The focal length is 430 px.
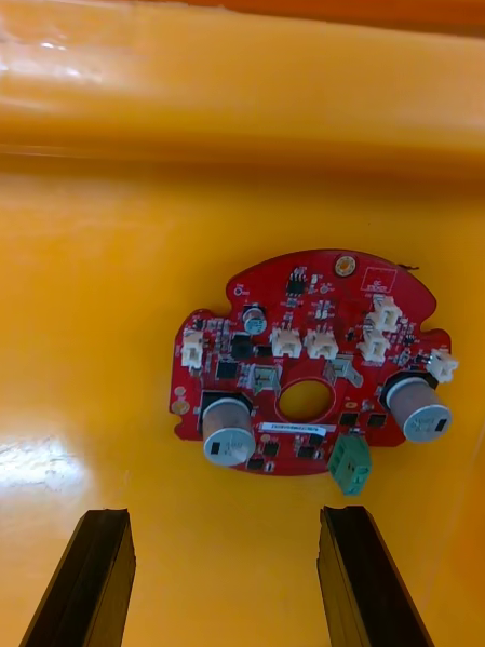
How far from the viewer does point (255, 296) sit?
0.408 feet

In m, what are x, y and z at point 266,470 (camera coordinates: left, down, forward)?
(-0.009, 0.055, 0.160)

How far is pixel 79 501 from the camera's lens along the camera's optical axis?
158mm

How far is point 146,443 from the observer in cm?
15.3

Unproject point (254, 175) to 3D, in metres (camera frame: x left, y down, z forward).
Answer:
(-0.003, -0.043, 0.123)

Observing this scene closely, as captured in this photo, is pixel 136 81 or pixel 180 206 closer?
pixel 136 81

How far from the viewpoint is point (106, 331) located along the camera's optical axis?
0.135m

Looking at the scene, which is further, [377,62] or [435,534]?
[435,534]

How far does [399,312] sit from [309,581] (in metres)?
0.138

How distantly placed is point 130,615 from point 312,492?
100mm

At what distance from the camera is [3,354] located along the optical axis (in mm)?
133

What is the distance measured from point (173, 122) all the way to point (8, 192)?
0.240 feet

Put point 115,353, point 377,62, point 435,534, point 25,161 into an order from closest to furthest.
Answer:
point 377,62, point 25,161, point 115,353, point 435,534

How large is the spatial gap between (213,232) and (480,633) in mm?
195

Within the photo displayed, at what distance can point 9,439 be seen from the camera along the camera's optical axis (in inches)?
5.68

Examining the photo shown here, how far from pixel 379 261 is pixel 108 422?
0.342 feet

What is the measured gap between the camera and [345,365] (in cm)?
13.8

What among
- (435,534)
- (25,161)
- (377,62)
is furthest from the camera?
(435,534)

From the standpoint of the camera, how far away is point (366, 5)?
0.111m

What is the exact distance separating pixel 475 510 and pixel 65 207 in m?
0.195

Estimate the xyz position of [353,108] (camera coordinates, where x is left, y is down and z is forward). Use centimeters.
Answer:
(-1.7, -3.3, 6.5)

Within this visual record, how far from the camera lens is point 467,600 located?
0.604ft

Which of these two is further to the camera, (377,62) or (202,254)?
(202,254)
